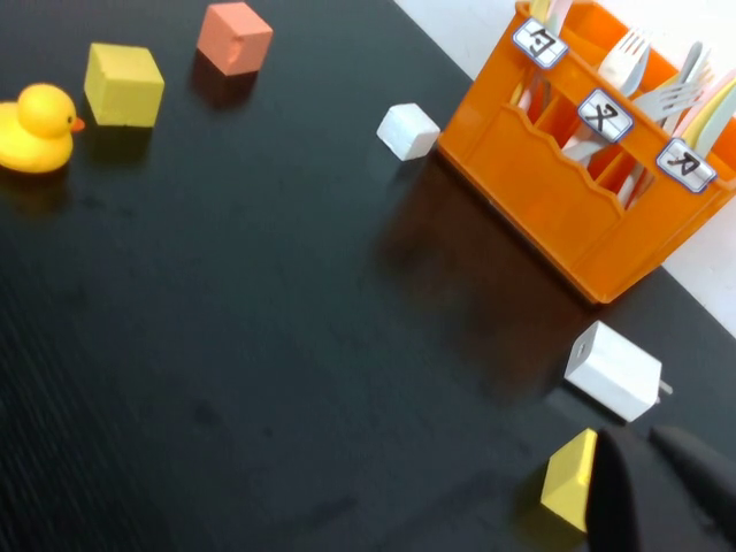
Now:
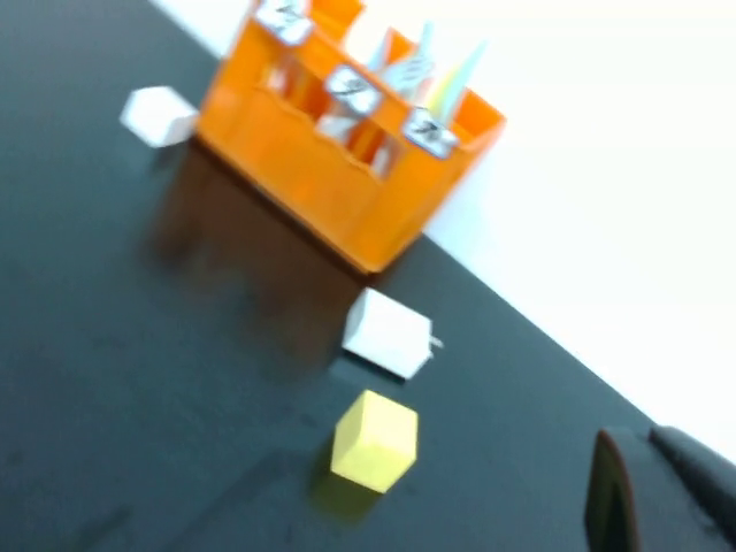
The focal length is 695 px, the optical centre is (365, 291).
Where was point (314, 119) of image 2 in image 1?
[559, 141]
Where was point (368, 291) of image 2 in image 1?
[598, 324]
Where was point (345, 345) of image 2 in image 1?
[567, 376]
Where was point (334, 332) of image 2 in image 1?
[555, 361]
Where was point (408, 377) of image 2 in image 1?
[630, 420]
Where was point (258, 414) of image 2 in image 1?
[473, 431]
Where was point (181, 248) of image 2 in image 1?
[415, 260]
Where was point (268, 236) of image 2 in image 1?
[497, 255]
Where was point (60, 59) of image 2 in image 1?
[327, 74]
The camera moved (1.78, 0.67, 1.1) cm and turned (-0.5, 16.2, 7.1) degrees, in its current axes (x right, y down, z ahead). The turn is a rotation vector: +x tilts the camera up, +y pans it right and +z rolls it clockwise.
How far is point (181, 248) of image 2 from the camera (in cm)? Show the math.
Same point in image 1: (415, 260)
Lens distortion: small
Corrected for the turn = (415, 260) rotated by (0.5, -16.2, -7.1) degrees = (212, 260)
Shift in x = 212 − 181 = 31 px
Pixels from centre = 212 − 365 = -153 px
Depth = (focal length × move right − pixels from centre × move ahead) ÷ shift = (695 × 1.78 − (-153) × 1.1) ÷ 31 = (1237.1 − (-168.3)) ÷ 31 = 1405.4 ÷ 31 = 45.3 cm
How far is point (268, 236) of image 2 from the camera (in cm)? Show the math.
Same point in image 1: (497, 255)
Lens distortion: small
Corrected for the turn = (497, 255) rotated by (0.5, -16.2, -7.1) degrees = (293, 246)
Shift in x = 293 − 268 = 25 px
Pixels from centre = 293 − 365 = -72 px
Depth = (focal length × move right − pixels from centre × move ahead) ÷ shift = (695 × 1.78 − (-72) × 1.1) ÷ 25 = (1237.1 − (-79.2)) ÷ 25 = 1316.3 ÷ 25 = 52.7 cm
